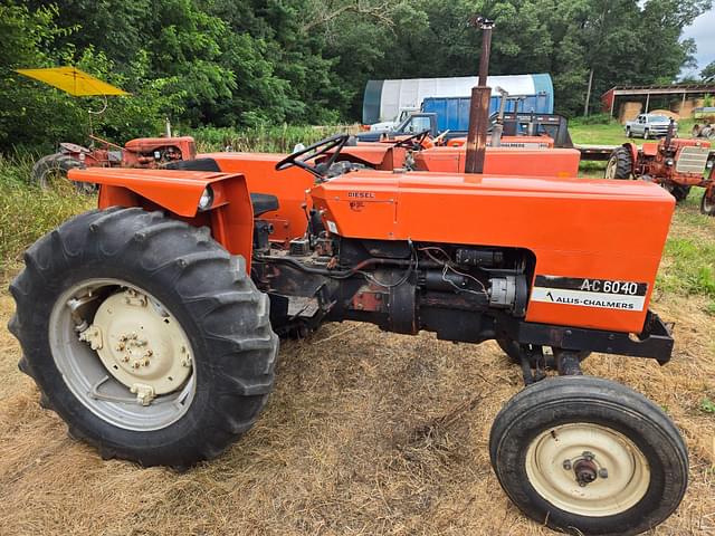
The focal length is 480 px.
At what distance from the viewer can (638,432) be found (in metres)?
1.52

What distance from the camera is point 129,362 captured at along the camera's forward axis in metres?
1.99

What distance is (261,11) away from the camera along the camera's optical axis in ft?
63.3

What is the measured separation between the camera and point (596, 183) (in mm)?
1867

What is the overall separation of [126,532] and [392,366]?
1555mm

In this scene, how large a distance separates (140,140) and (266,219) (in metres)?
5.73

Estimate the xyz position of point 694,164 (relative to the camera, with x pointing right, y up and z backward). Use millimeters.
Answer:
(5320, 1632, -7605)

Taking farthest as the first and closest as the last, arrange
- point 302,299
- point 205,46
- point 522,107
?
point 522,107 > point 205,46 > point 302,299

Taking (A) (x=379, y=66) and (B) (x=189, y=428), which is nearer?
(B) (x=189, y=428)

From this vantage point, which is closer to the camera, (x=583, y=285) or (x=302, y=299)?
(x=583, y=285)

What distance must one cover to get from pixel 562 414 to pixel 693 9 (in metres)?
50.4

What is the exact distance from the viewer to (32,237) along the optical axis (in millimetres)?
4543

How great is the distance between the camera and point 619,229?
5.43 ft

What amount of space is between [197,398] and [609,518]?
1502mm

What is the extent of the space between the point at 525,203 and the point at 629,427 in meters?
0.81

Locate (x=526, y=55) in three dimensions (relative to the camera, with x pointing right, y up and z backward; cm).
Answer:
(1141, 1435, -3247)

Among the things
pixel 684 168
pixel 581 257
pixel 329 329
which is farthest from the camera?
pixel 684 168

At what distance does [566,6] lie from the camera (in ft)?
105

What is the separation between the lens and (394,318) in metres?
2.04

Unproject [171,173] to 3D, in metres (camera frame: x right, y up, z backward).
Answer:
(-0.76, 0.39, -1.97)

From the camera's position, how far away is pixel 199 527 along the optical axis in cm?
174

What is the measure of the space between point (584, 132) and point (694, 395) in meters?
28.5

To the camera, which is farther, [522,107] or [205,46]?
[522,107]
